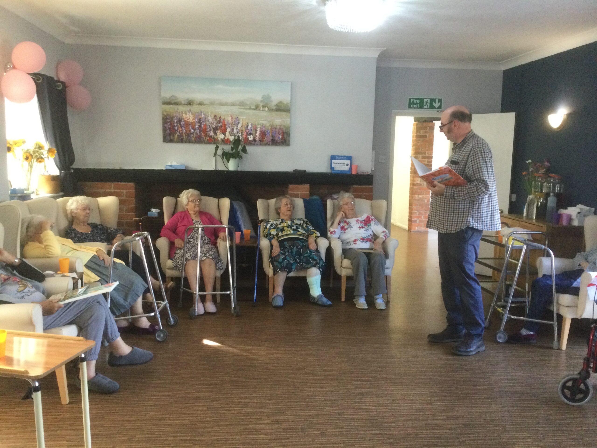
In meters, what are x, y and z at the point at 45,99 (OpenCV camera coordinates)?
(-2.40, -1.17, 4.62)

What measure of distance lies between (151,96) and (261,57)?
4.44 feet

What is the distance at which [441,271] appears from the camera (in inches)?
137

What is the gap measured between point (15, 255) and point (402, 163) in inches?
304

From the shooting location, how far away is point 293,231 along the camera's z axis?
4.62m

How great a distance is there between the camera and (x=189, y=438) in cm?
226

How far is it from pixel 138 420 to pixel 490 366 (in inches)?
84.9

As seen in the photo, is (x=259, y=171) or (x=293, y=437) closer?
(x=293, y=437)

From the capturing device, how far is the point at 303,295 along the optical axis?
15.9 ft

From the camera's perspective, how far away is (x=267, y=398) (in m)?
2.65

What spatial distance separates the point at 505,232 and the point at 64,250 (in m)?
3.57

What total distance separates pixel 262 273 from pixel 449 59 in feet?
12.1

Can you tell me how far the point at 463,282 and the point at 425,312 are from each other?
44.8 inches

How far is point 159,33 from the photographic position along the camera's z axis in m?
5.27

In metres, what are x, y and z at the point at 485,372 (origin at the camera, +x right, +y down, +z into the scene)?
(1.16, 0.93, 3.04)

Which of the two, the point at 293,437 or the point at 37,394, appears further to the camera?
the point at 293,437

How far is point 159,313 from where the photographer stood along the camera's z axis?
13.3 feet

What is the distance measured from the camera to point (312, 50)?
5.77 m

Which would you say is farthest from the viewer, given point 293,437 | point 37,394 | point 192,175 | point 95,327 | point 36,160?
point 192,175

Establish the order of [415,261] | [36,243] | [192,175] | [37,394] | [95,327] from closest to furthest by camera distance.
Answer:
[37,394] < [95,327] < [36,243] < [192,175] < [415,261]

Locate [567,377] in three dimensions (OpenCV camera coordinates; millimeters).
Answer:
(1441, 819, 2609)

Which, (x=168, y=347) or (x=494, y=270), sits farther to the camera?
(x=494, y=270)

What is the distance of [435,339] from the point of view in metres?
3.54
